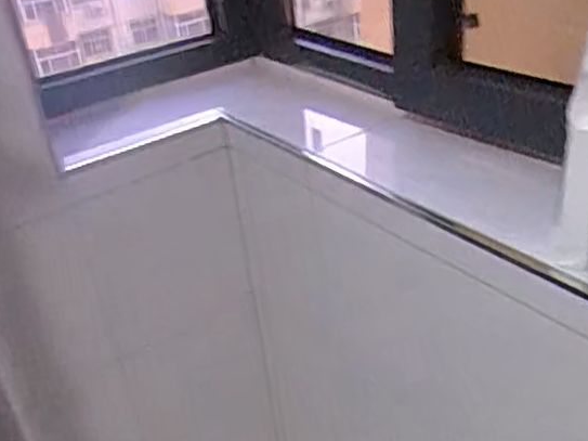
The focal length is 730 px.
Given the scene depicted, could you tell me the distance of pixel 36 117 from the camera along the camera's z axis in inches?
44.46

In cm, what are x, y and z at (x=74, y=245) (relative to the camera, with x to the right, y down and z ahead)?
(-33.8, 3.8, 115.0)

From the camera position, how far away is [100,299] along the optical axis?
48.68 inches

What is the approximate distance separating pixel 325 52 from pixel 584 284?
0.685 m

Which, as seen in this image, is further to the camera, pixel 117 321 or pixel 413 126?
pixel 117 321

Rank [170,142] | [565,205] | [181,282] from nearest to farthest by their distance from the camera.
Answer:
[565,205] < [170,142] < [181,282]

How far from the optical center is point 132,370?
1333 millimetres

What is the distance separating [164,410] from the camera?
1391 mm

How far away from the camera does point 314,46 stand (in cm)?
126.2

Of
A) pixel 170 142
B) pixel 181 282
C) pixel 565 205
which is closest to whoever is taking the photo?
pixel 565 205

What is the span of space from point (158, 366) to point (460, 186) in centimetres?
64.2

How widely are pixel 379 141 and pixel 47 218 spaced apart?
516 millimetres

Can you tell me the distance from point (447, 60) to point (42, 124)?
2.009 ft

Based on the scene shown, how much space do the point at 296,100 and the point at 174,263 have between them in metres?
0.356

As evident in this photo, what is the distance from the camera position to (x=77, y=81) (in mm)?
1324

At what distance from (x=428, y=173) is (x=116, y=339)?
60.8 centimetres

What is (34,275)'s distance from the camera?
113.4cm

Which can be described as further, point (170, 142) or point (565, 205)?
point (170, 142)

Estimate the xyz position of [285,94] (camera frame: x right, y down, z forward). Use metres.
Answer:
(-0.015, -0.222, 1.293)

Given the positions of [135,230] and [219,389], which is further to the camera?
[219,389]

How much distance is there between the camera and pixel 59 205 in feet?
3.605

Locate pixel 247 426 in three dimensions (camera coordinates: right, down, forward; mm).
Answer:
(-89, 398, 1421)

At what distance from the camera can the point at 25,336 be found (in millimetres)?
1172
